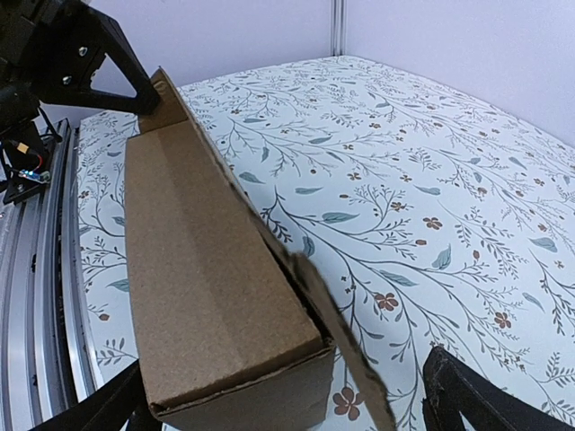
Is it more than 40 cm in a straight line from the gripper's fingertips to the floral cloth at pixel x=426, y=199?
No.

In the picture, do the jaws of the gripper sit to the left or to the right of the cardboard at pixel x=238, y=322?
right

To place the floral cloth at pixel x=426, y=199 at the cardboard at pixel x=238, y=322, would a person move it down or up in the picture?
down

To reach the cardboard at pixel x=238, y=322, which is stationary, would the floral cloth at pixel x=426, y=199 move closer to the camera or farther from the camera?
closer

